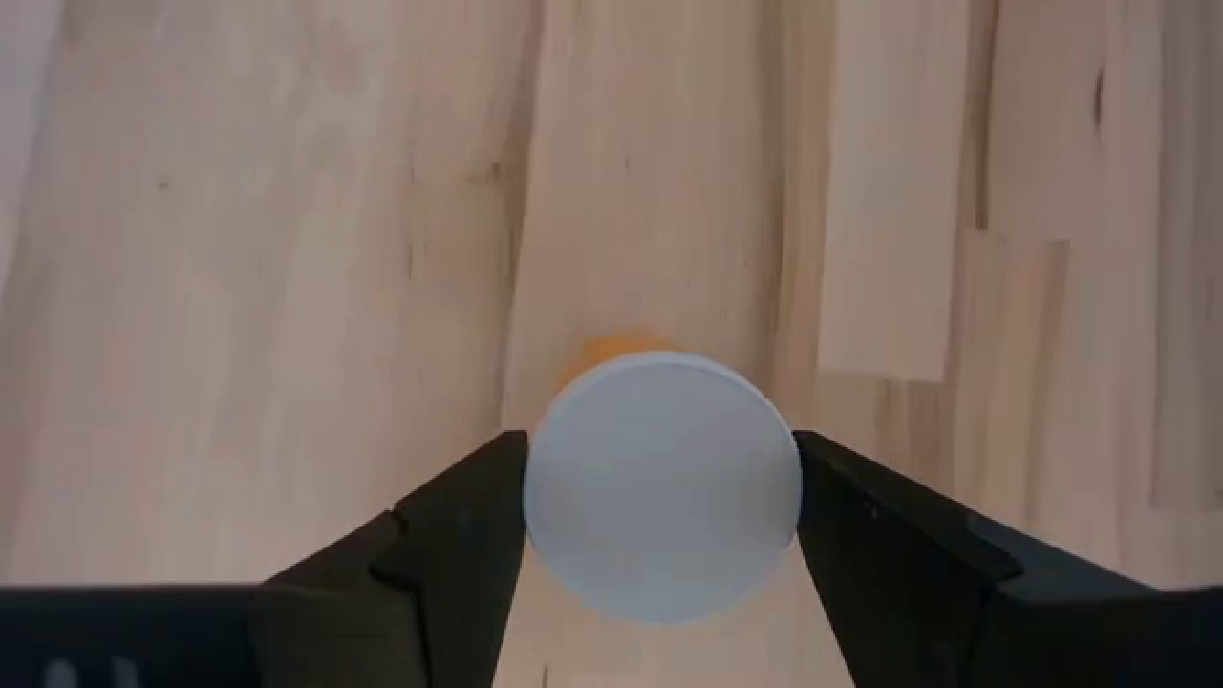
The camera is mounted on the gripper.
Would you mind estimating how wide the white cap is?
A) 0.042 m
B) 0.090 m
Answer:
A
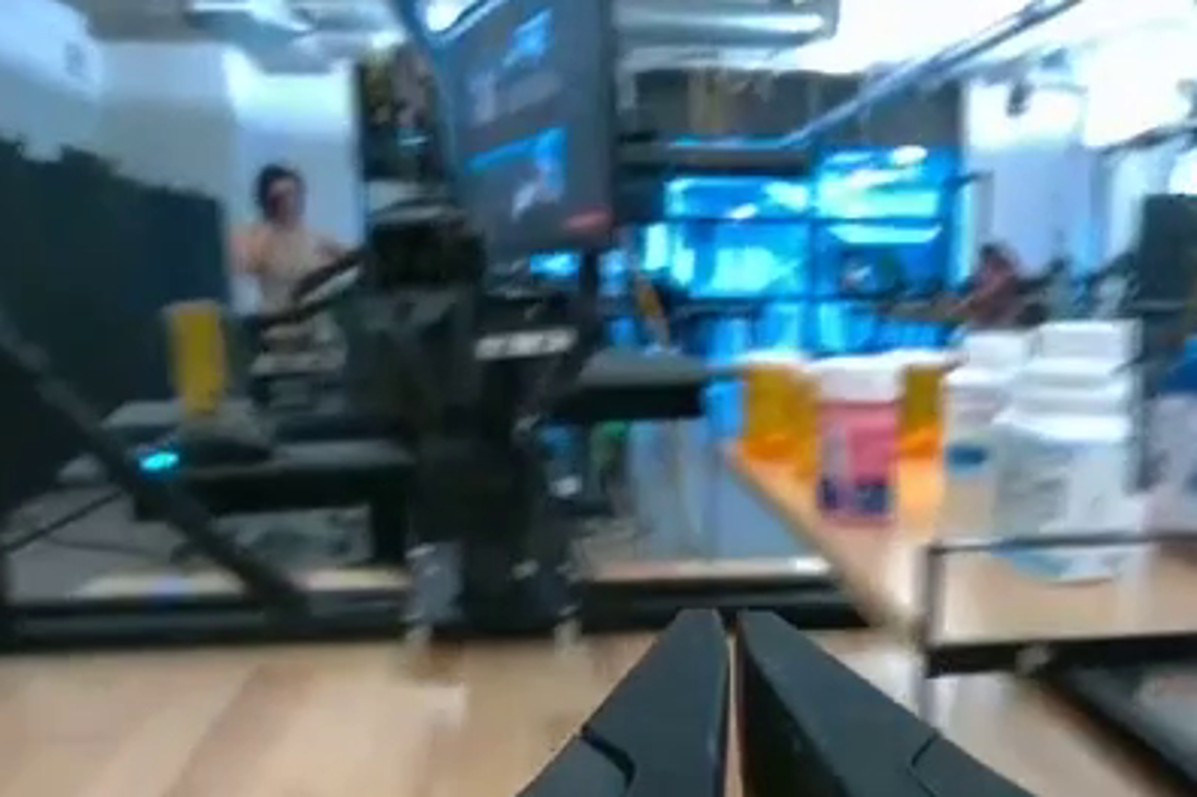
Would you mind estimating how wide the pink bottle at pixel (856, 380) is?
A) 0.036 m
B) 0.017 m
Answer:
A
